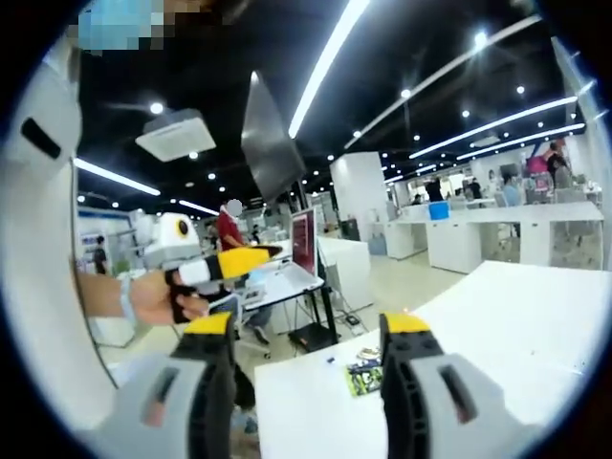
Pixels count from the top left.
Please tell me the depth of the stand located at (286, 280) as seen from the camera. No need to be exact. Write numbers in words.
Seventy-three centimetres
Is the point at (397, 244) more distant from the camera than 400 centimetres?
No
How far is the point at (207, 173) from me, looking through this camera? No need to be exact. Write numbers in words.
Four hundred twenty centimetres
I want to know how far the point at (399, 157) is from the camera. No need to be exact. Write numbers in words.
Five hundred twenty-five centimetres
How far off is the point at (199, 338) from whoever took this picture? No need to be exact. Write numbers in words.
Eight centimetres
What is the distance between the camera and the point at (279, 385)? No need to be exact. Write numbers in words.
Thirty-nine centimetres
